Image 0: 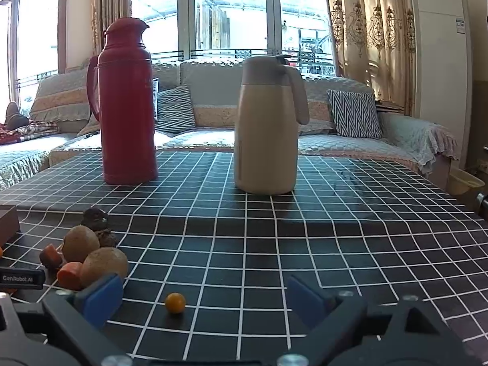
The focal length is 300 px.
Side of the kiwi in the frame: left.
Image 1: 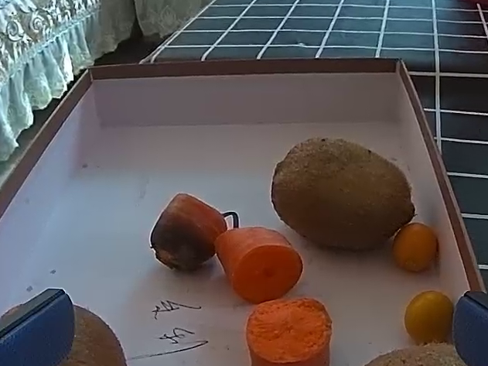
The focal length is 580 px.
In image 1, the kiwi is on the right.
